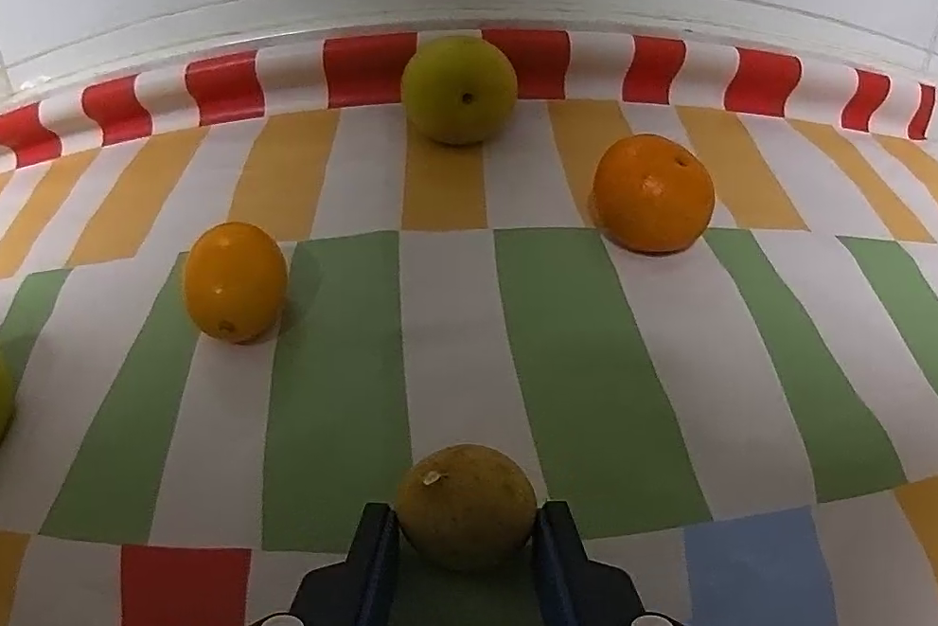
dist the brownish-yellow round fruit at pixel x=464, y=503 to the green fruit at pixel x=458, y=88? 17.2 cm
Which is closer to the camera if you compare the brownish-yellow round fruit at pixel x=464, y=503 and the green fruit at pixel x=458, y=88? The brownish-yellow round fruit
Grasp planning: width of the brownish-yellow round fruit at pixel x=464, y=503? 2.6 cm
